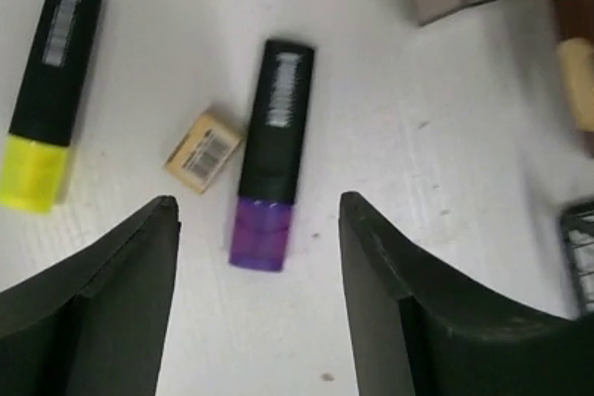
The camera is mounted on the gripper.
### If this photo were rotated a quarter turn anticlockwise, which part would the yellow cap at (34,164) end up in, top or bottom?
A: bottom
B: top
A: bottom

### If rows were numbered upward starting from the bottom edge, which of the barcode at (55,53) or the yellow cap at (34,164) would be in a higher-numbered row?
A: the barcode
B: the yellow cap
A: the barcode

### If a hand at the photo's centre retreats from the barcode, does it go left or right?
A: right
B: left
A: right

